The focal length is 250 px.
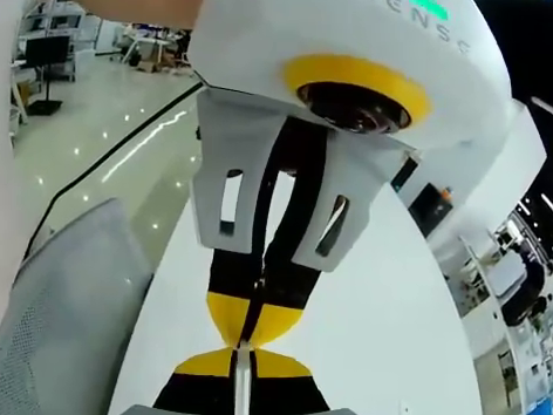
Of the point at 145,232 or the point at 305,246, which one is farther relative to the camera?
the point at 145,232

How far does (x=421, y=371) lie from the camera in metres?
0.484

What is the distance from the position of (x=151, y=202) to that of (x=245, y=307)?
6.659ft

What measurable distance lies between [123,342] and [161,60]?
579.4 cm

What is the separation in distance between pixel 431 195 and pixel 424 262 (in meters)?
1.786

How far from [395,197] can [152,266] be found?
148.0 centimetres

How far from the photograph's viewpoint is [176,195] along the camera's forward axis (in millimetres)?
2063

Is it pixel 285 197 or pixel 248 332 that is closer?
pixel 248 332

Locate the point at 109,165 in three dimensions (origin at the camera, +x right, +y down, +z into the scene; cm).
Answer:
(-155.0, -43.6, 193.0)

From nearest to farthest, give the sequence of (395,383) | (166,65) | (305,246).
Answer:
(305,246) < (395,383) < (166,65)

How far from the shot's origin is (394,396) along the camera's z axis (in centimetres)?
39.3

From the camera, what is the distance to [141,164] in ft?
7.077

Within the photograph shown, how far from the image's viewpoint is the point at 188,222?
518mm

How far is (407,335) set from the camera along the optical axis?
564 millimetres

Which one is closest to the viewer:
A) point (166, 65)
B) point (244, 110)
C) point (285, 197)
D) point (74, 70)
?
point (244, 110)

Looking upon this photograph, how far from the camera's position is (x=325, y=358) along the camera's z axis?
41.1 centimetres

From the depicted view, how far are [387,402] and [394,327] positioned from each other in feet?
0.738

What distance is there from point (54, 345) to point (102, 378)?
0.099 meters

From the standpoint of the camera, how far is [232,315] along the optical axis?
111 mm

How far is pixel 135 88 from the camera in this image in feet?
11.445

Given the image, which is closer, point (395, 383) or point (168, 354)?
point (168, 354)

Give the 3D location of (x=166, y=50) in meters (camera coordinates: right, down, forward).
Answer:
(-2.229, -3.546, 4.269)

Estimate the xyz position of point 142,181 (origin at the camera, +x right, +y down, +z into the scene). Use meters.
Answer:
(-1.197, -0.262, 1.992)
